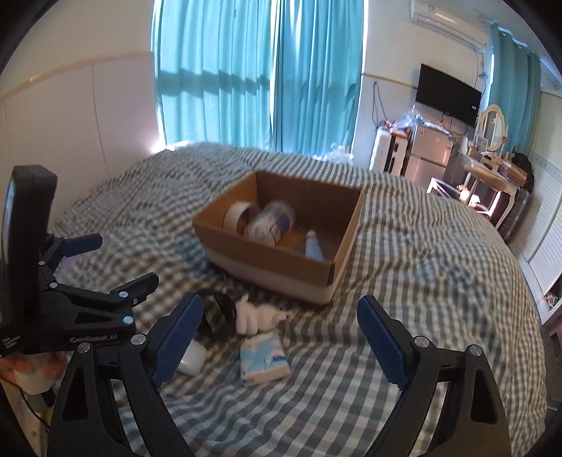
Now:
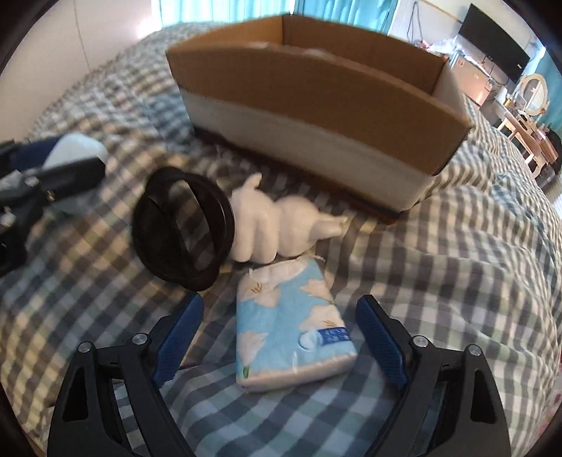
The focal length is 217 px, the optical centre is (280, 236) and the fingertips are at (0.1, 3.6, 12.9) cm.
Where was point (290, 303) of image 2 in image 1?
[262, 349]
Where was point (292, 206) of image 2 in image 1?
[262, 308]
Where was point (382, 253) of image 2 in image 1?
[310, 325]
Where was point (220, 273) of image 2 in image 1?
[231, 341]
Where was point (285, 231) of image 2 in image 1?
[260, 320]
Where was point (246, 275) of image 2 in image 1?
[244, 342]
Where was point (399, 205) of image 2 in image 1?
[321, 301]
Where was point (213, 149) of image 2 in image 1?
[222, 277]
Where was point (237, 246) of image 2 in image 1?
[239, 327]
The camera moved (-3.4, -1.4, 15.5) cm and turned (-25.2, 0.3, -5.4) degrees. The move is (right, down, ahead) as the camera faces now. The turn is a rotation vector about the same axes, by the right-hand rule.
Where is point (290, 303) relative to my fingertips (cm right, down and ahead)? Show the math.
Match in image 1: (262, 349)
Lens distortion: too large to triangulate
Depth by eye ≈ 10.3 cm
Right of the camera = (x - centre x) · depth / focal length = (290 - 280) · 10.3 / 217 = 0.5 cm
Down from the camera = (y - centre y) · depth / focal length = (303 - 236) · 10.3 / 217 = 3.2 cm
Offset = (right, down, depth) - fingertips = (0.5, 3.2, 10.3) - (0.1, 3.6, 12.9) = (0.4, -0.4, -2.6) cm
Is that point where the fingertips would close? maybe
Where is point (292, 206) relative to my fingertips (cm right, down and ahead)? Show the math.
Match in image 1: (262, 308)
Lens distortion: too large to triangulate
Depth by eye ≈ 12.9 cm
Right of the camera = (x - centre x) · depth / focal length = (292 - 280) · 12.9 / 217 = 0.7 cm
Down from the camera = (y - centre y) · depth / focal length = (206 - 236) · 12.9 / 217 = -1.8 cm
Offset = (right, down, depth) - fingertips = (0.7, -1.8, 12.9) - (0.1, 3.6, 12.9) = (0.6, -5.4, 0.0) cm
Is that point where the fingertips would close? no
